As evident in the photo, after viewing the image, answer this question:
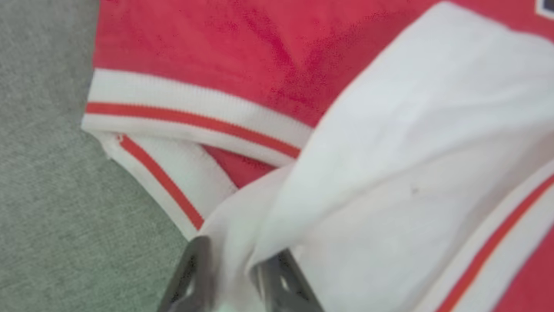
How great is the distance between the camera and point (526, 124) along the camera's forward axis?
0.401 feet

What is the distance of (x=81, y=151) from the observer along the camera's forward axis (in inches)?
4.89

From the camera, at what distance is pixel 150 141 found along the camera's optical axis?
11.1 centimetres

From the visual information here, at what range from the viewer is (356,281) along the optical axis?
4.27 inches

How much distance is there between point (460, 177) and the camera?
0.393 feet

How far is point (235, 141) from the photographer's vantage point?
112 millimetres

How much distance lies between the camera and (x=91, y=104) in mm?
106

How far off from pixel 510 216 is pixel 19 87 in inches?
6.60

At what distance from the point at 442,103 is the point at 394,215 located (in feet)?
0.116

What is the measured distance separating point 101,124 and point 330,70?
0.242 ft

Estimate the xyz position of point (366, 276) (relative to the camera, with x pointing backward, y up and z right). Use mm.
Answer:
(-109, -35, 26)

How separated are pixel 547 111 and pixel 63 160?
0.158 m

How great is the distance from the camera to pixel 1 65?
124 millimetres

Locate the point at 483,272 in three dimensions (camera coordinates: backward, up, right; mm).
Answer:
(-114, -35, 61)

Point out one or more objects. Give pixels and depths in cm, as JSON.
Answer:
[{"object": "white sleeve", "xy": [440, 177], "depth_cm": 11.8}]
